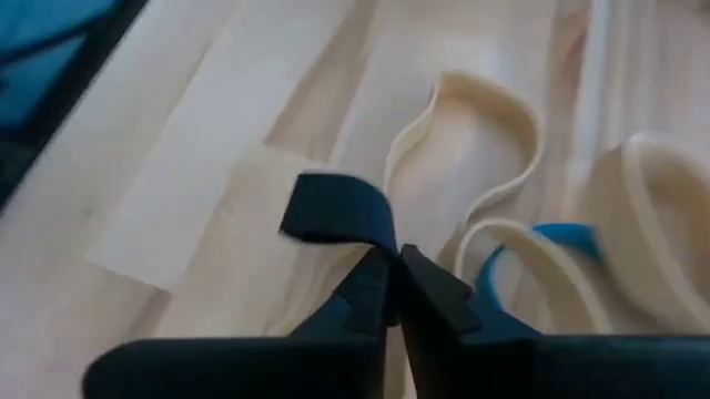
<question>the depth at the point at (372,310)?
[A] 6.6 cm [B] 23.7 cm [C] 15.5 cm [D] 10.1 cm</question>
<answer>A</answer>
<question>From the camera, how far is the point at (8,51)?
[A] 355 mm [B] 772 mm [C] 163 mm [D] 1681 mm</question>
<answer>C</answer>
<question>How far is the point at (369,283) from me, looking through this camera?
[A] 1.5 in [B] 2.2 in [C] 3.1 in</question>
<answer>C</answer>
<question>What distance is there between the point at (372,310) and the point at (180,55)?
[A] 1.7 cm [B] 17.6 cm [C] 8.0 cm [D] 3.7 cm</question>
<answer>B</answer>
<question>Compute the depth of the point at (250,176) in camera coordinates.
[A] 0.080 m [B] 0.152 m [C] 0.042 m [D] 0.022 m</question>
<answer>B</answer>
